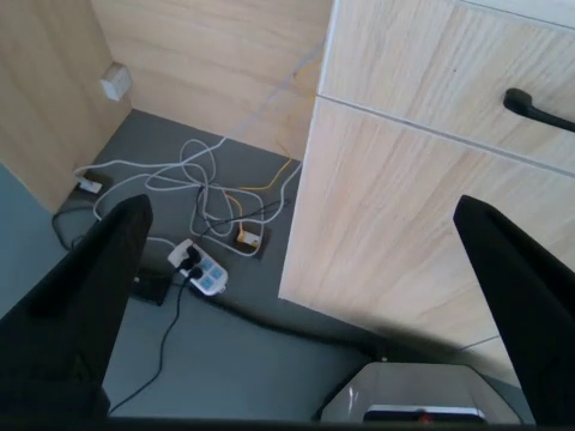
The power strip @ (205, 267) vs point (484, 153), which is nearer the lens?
point (484, 153)
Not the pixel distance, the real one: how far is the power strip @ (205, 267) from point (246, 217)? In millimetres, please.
My estimate is 178 mm.
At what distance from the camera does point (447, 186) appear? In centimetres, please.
The camera is 43.1 cm from point (447, 186).
